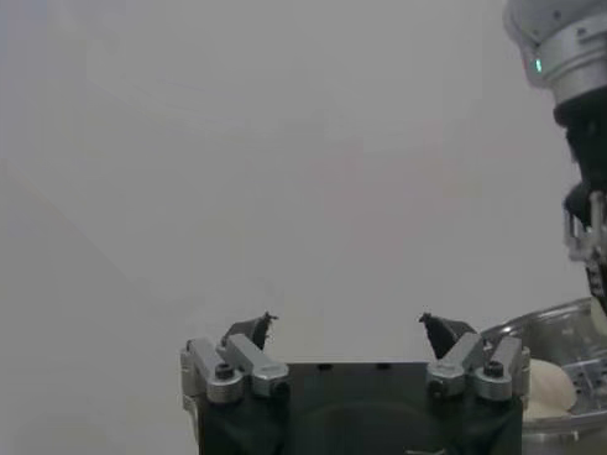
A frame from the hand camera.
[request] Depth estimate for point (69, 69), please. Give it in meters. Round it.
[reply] 0.67m
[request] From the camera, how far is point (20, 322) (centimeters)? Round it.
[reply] 64cm
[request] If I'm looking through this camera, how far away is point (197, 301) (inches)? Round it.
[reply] 26in
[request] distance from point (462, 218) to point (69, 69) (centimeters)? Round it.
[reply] 70cm
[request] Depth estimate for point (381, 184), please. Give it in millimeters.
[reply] 697mm
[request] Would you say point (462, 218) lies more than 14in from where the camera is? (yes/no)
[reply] yes
